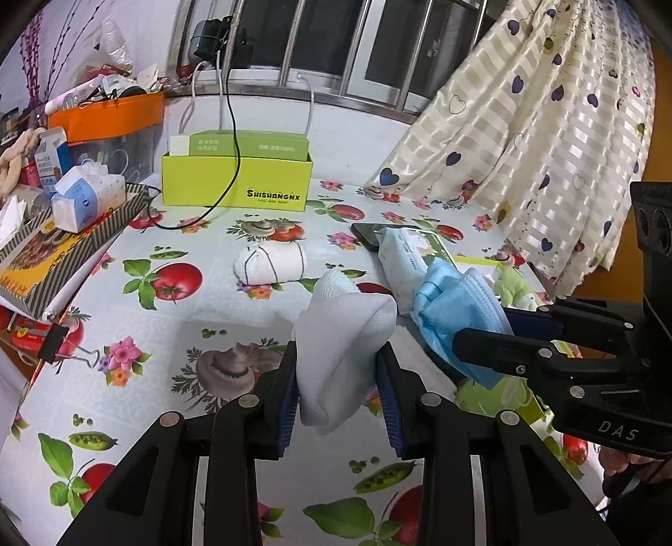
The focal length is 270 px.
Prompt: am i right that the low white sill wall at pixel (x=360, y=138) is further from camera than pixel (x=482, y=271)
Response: Yes

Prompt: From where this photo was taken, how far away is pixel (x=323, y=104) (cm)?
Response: Estimated at 53.1 cm.

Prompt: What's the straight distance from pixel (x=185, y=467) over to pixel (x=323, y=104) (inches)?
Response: About 25.7 in.

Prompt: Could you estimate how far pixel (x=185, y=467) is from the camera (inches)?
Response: The camera is 2.0 in from pixel (x=185, y=467).

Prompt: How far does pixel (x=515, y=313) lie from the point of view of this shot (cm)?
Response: Its depth is about 15.0 cm.

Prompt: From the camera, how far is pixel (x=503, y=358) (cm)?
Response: Pixel (x=503, y=358) sits about 11.5 cm away.

